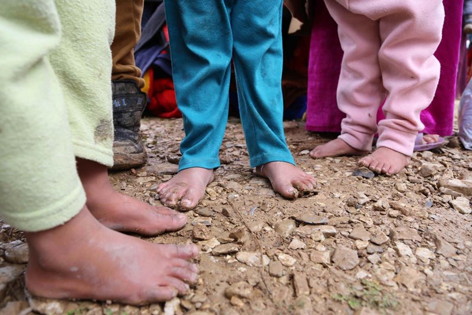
Query: How much farther away does the brown leather boot near <128, 124> sit than pixel <133, 245>? Tell me briefly.
Result: About 34.2 cm further away.
Query: Please verify whether the lens is less than 60 cm from pixel <129, 110>. True or false?
Result: False
Query: How much farther than pixel <29, 101> is the small stone near <317, 229> from the camera? Tell me briefly.
Result: Roughly 19.3 cm.
